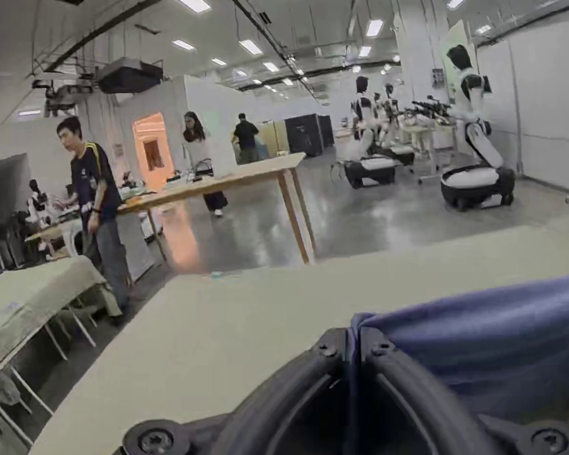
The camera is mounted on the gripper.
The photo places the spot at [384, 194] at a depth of 319 centimetres.
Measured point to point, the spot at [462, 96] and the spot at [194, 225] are 384 centimetres apart.
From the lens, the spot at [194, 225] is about 411 centimetres away.
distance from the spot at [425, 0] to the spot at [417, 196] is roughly 469 centimetres
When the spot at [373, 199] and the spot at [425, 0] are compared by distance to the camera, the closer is the spot at [373, 199].
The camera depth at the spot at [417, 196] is 280 centimetres.
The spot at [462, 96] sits 183 centimetres from the camera.
